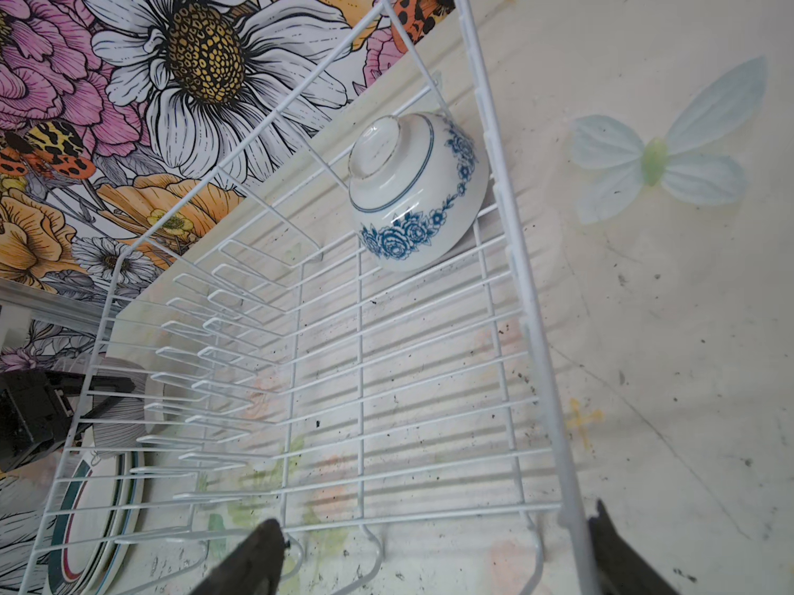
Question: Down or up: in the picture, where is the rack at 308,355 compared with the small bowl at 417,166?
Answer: Down

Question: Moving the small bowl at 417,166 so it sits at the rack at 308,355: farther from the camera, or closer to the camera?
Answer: Farther

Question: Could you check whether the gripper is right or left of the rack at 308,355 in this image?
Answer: Right

